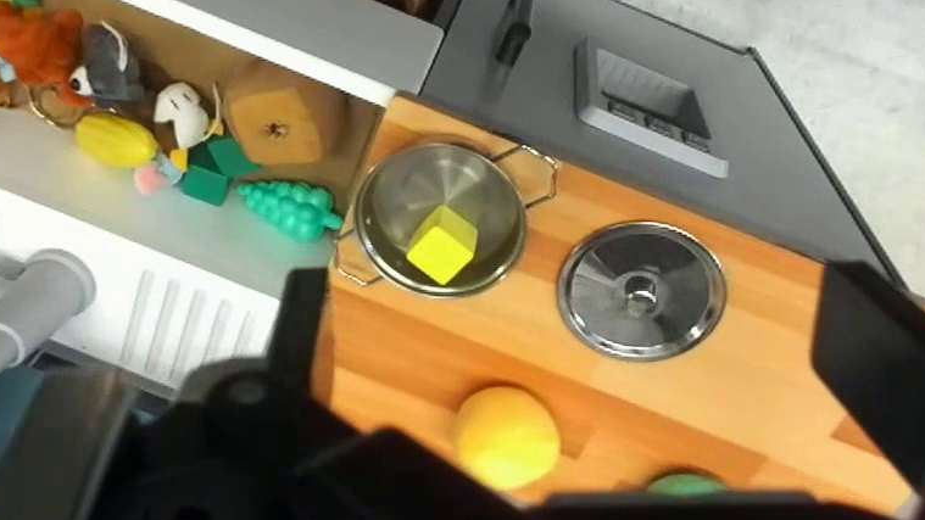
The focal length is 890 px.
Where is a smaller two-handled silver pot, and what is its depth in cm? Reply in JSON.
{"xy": [430, 177], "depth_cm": 52.3}
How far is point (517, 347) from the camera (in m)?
0.573
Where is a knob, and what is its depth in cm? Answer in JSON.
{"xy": [642, 291], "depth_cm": 54.3}
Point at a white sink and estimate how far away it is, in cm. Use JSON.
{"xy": [117, 252], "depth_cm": 58.5}
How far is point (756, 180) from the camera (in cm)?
62.0
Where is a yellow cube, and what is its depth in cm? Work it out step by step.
Position in the image: (443, 245)
Endpoints: (423, 273), (464, 217)
Apparent size = sqrt((464 - 423)^2 + (273 - 217)^2) = 69 px
Actual size: about 4.1 cm
Distance = focal length * actual size / apparent size = 890 * 4.1 / 69 = 52.9 cm
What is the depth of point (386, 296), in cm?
56.9
